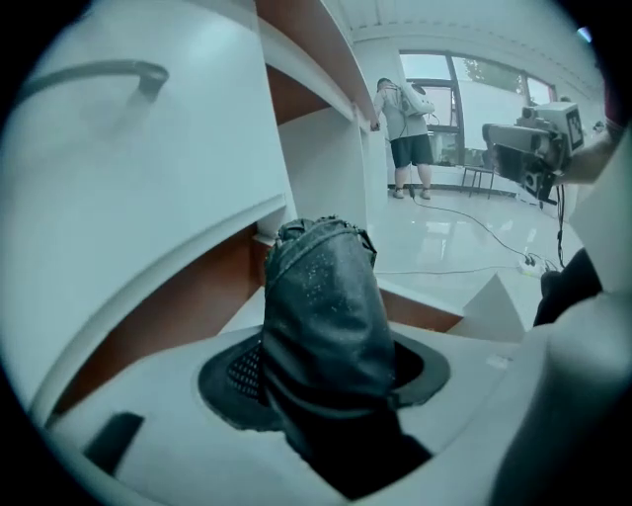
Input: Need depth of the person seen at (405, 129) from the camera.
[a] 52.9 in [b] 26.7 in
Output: [a] 52.9 in
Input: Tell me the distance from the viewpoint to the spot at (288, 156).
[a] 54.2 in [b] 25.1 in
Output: [b] 25.1 in
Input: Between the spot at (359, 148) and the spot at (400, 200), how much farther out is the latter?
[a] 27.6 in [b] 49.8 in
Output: [b] 49.8 in
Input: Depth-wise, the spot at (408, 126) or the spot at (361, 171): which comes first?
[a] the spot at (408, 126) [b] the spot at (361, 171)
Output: [b] the spot at (361, 171)
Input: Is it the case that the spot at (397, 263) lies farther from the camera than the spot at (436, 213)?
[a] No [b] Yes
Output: [a] No
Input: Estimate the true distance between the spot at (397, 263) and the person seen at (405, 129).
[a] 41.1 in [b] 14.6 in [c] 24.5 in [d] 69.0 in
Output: [d] 69.0 in
